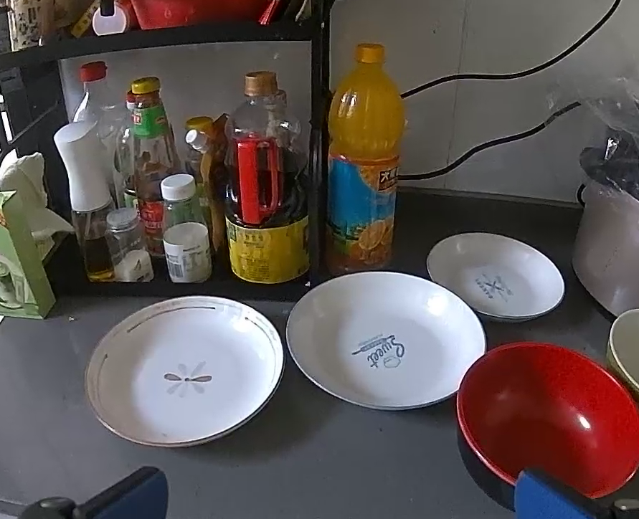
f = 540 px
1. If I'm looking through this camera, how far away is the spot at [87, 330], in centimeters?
59.8
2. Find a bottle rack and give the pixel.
[178, 31]
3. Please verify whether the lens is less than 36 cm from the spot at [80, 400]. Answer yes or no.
no
